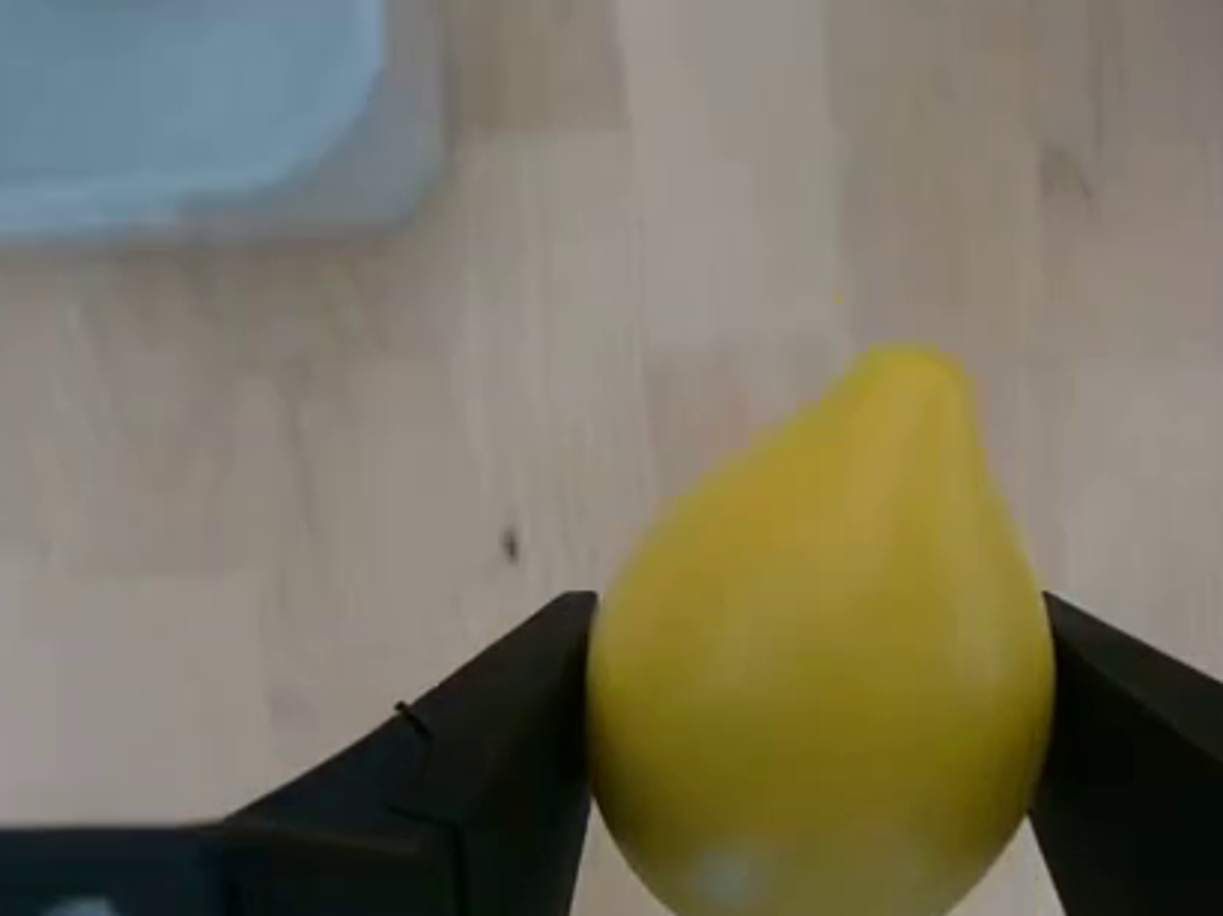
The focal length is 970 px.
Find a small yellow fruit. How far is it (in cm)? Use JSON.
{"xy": [824, 651], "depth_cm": 7.3}
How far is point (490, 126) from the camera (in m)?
0.21
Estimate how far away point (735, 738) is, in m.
0.07
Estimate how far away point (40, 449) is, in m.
0.21
